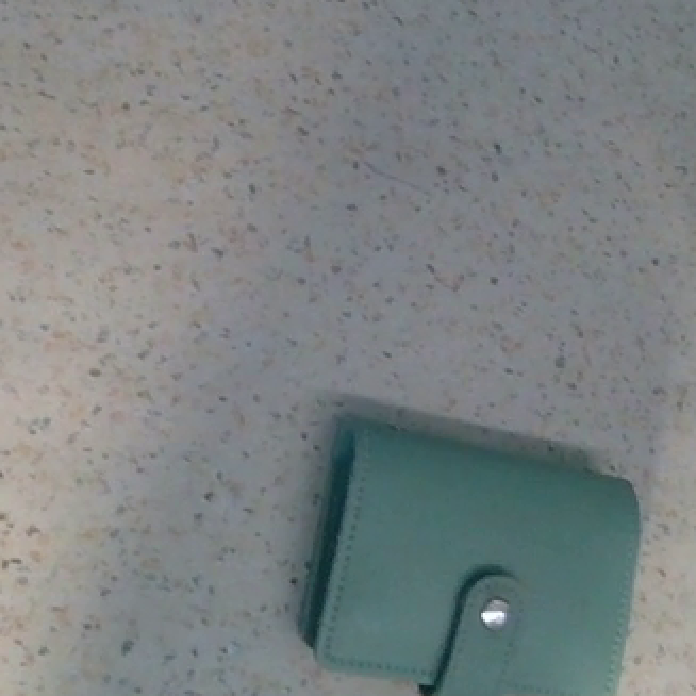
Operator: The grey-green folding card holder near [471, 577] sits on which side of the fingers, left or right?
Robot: I'd say right.
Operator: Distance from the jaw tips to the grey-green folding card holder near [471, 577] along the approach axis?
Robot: Around 12.1 cm forward.
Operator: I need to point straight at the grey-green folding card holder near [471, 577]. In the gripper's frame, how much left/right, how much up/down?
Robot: Shift 5.0 cm right and 12.4 cm down.
